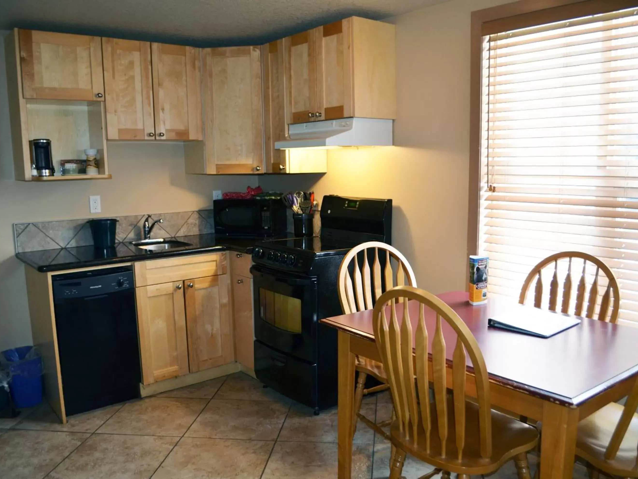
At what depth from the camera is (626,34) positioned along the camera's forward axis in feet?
7.55

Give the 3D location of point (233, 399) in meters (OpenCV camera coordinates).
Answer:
(-0.52, 0.99, 3.39)

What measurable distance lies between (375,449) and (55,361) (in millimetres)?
1826

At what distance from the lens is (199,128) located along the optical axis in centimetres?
381

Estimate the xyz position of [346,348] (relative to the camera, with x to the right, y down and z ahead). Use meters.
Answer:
(0.11, 0.43, 2.18)

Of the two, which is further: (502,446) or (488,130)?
(488,130)

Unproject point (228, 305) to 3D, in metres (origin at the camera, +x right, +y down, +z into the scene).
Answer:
(-0.62, 0.45, 3.73)

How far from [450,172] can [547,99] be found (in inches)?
25.5

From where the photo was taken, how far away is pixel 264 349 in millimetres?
3414

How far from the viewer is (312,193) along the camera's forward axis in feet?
12.9

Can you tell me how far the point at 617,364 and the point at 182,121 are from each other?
3.01 meters

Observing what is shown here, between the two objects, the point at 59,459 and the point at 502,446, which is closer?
the point at 502,446

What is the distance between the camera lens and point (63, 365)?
122 inches

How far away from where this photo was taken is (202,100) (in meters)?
3.81

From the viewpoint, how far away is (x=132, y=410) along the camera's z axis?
3.27 metres

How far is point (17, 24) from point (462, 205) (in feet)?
9.18

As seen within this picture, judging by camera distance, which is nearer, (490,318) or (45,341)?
(490,318)

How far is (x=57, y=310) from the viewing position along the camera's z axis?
3048 millimetres

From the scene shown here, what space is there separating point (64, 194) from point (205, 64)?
4.21 ft

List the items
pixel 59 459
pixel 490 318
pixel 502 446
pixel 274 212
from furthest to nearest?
pixel 274 212 → pixel 59 459 → pixel 490 318 → pixel 502 446

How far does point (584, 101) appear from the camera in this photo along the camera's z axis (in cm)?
248

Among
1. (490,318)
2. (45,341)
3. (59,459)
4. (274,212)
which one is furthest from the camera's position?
(274,212)

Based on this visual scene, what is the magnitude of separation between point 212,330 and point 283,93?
5.37 feet
